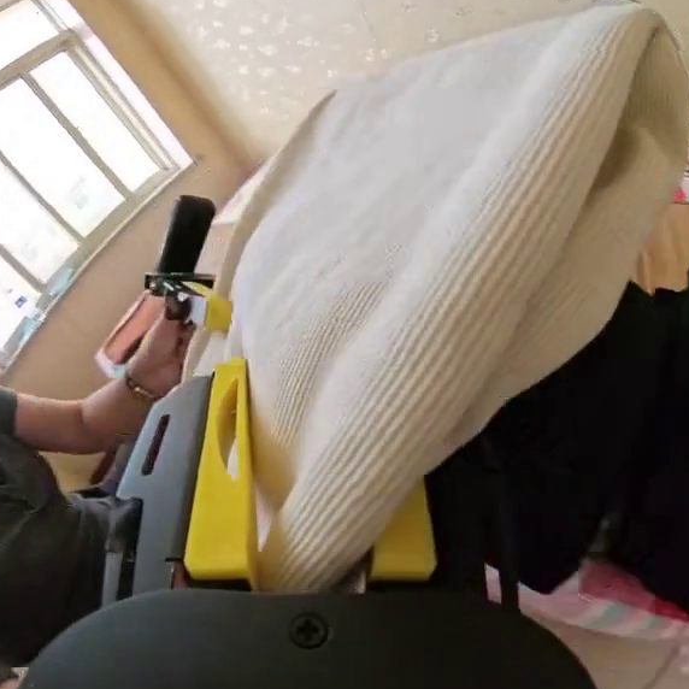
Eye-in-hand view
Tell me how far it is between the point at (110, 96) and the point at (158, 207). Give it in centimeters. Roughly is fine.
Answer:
102 centimeters
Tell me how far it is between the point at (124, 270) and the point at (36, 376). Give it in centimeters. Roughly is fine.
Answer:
94 centimeters
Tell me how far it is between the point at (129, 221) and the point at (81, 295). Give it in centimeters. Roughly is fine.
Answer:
62 centimeters
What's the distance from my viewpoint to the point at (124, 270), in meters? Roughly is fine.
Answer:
1.99 meters
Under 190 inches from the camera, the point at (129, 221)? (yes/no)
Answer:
yes
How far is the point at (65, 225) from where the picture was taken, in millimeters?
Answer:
1711 millimeters
